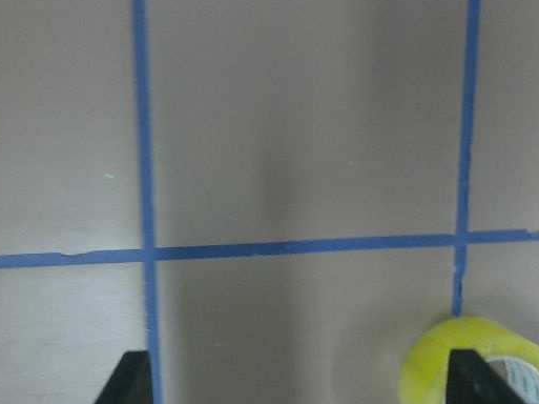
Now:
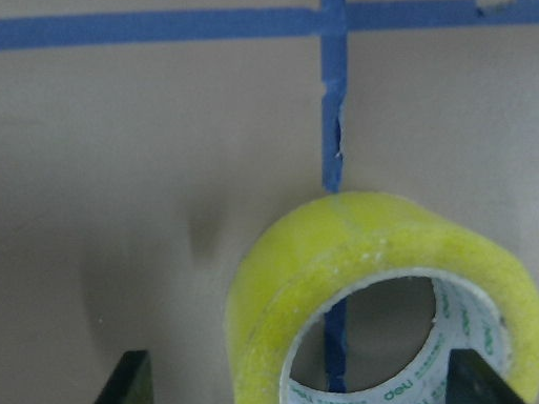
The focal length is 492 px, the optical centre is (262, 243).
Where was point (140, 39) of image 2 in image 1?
[375, 247]
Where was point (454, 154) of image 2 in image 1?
[516, 299]
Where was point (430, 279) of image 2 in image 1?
[504, 361]
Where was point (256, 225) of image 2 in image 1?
[418, 331]
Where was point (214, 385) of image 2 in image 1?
out of view
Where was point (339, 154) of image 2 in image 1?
[460, 298]
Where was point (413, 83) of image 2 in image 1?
[496, 266]
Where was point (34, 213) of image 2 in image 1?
[317, 321]
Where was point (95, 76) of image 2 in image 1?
[353, 262]
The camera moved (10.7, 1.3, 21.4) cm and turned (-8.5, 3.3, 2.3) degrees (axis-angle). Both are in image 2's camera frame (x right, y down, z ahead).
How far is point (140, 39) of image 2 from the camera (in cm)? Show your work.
Match in image 1: (375, 247)
Lens distortion: small
Corrected for the turn = (375, 247) rotated by (8.5, -3.3, -2.3) degrees = (345, 170)
Shift in x = 345 − 140 = 205 px
Pixels from centre = 345 − 262 = 83 px
Depth = (focal length × move right − pixels from centre × move ahead) ÷ shift = (492 × 10.7 − 83 × 21.4) ÷ 205 = (5264.4 − 1776.2) ÷ 205 = 3488.2 ÷ 205 = 17.0 cm
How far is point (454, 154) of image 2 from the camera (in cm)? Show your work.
Match in image 1: (516, 299)
Lens distortion: small
Corrected for the turn = (516, 299) rotated by (8.5, -3.3, -2.3) degrees = (481, 216)
Shift in y = 216 − 154 = 62 px
Pixels from centre = 216 − 243 = -27 px
Depth = (focal length × move down − pixels from centre × move ahead) ÷ shift = (492 × 1.3 − (-27) × 21.4) ÷ 62 = (639.6 − (-577.8)) ÷ 62 = 1217.4 ÷ 62 = 19.6 cm
